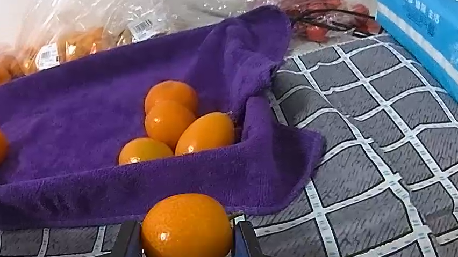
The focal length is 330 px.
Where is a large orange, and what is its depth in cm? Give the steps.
Location: (185, 230)
Edges: (141, 235), (231, 235)
Apparent size = 231 - 141 = 90 px
Physical size ≈ 3.1 cm
Distance = focal length × physical size / apparent size = 330 × 3.1 / 90 = 11.4 cm
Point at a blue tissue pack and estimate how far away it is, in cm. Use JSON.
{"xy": [438, 12], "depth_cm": 18.1}
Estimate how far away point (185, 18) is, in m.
0.371
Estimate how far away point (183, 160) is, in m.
0.171
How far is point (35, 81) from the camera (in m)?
0.363
